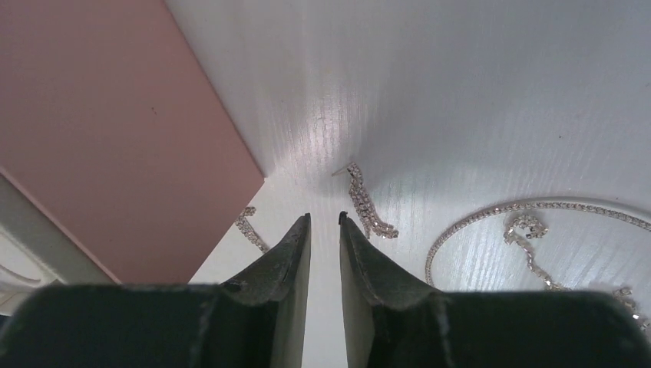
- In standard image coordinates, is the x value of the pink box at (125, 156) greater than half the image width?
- no
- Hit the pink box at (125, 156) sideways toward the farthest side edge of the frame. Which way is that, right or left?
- right
